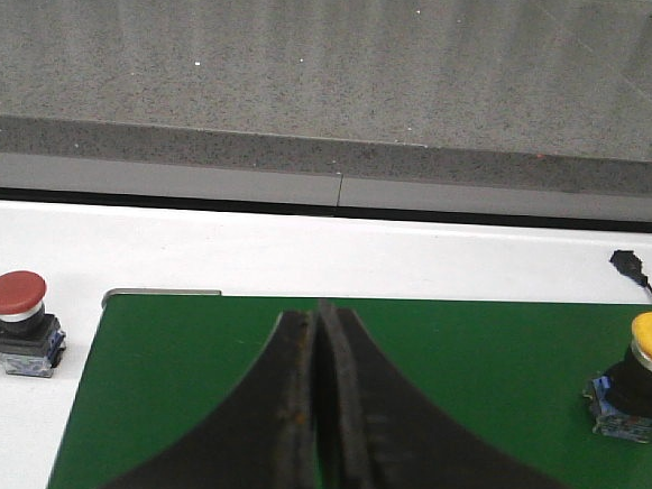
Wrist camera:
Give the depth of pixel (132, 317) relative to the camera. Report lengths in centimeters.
36.3cm, roughly.
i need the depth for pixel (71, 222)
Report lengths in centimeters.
Depth: 53.5cm.
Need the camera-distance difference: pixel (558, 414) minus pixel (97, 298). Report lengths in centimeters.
That's about -12.5cm.
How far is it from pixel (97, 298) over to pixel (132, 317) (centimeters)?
Approximately 12.1cm.
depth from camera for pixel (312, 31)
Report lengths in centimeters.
About 74.8cm from the camera.
